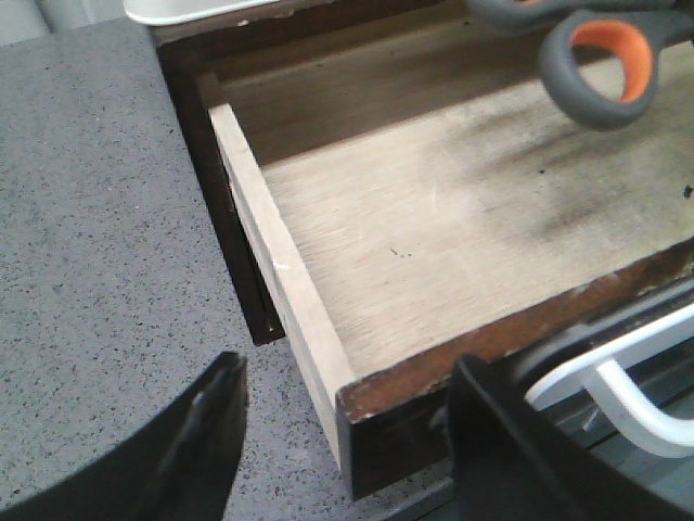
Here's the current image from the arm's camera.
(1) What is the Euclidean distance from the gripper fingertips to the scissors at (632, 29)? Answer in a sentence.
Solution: From the end effector fingertips to the scissors at (632, 29) it is 14.3 centimeters.
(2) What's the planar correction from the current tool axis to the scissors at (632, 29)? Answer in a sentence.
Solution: It's 9.0 centimeters to the right and 7.4 centimeters up in the gripper's frame.
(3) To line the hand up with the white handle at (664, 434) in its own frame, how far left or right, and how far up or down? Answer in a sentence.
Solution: Move the gripper 8.7 centimeters to the right and 3.0 centimeters down.
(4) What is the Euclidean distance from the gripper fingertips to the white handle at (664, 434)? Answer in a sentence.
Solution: From the end effector fingertips to the white handle at (664, 434) it is 9.5 centimeters.
